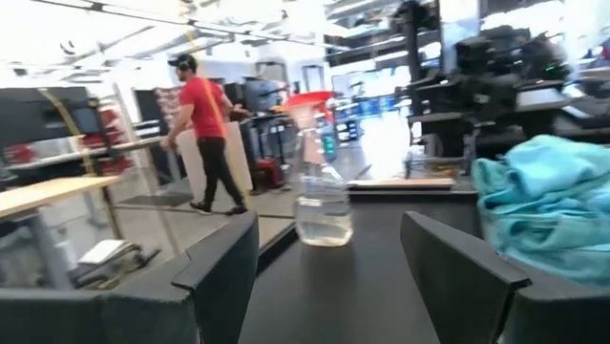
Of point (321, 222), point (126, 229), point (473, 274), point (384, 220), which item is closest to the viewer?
point (473, 274)

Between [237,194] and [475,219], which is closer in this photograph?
[475,219]

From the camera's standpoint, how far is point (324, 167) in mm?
543

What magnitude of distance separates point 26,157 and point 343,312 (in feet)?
10.111

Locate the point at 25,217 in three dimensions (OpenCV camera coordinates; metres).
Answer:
(-1.391, 0.226, 1.529)

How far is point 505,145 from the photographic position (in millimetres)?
603

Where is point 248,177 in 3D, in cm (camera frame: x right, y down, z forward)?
(-72.2, 6.8, 398.1)

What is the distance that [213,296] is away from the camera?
6.7 cm

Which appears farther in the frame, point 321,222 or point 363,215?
point 363,215

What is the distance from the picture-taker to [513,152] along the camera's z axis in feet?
1.310

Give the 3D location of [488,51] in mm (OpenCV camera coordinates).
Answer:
(309, -203, 516)

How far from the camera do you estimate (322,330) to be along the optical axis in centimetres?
36.0

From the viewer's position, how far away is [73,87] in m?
2.075

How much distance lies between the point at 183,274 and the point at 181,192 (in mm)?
4972

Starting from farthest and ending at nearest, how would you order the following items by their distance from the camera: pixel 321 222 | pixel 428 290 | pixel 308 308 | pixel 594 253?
pixel 321 222 → pixel 308 308 → pixel 594 253 → pixel 428 290

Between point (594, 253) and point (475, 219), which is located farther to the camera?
point (475, 219)

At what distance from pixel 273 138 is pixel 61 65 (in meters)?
2.862

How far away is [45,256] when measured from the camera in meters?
1.679

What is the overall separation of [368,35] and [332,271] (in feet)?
17.513

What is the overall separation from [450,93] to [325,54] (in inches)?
200.78

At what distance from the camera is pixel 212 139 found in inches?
122.47

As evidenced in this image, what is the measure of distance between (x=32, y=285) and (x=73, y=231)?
121.1 cm

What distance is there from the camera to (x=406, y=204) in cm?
70.2
